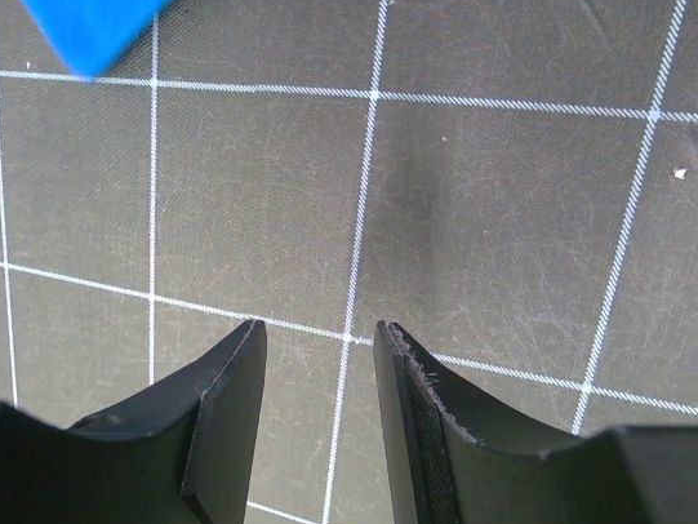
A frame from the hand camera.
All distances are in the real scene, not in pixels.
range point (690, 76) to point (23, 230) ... 32.7cm
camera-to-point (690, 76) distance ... 18.2cm
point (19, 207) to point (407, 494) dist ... 28.1cm
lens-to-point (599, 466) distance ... 3.7cm
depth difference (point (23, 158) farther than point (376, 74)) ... 6.1cm
